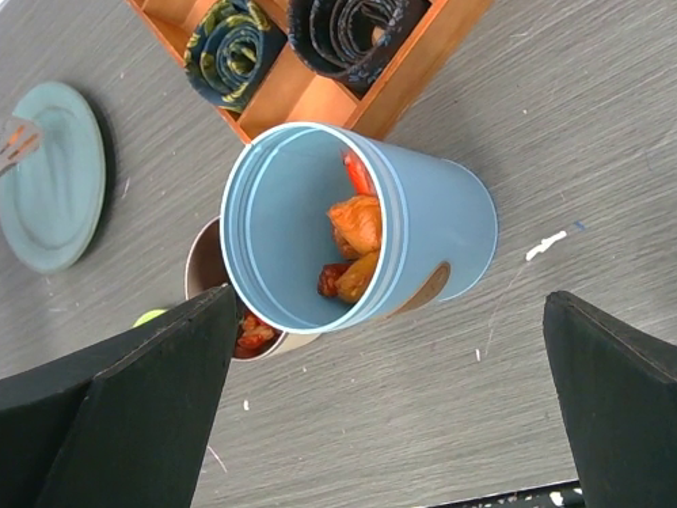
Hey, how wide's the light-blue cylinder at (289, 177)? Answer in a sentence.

From the image, the width of the light-blue cylinder at (289, 177) is estimated at 88 mm.

